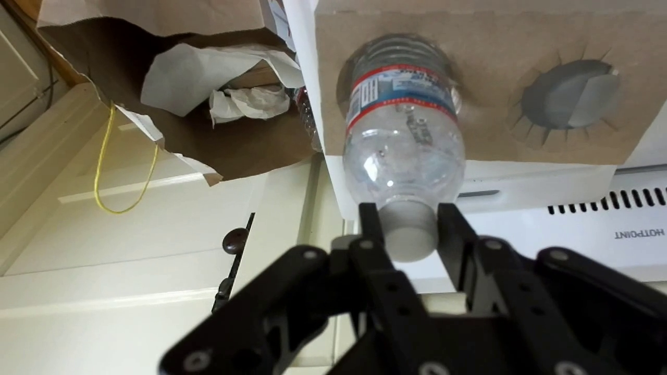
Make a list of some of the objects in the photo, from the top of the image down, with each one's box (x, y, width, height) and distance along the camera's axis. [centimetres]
brown paper bag: [38, 0, 276, 184], 47.3 cm
brown paper bag: [315, 0, 352, 164], 22.5 cm
white Hotpoint appliance: [285, 0, 382, 293], 41.2 cm
crumpled white paper: [141, 44, 163, 72], 54.3 cm
white cabinet: [0, 85, 327, 290], 82.4 cm
crumpled white paper: [209, 86, 81, 39], 60.1 cm

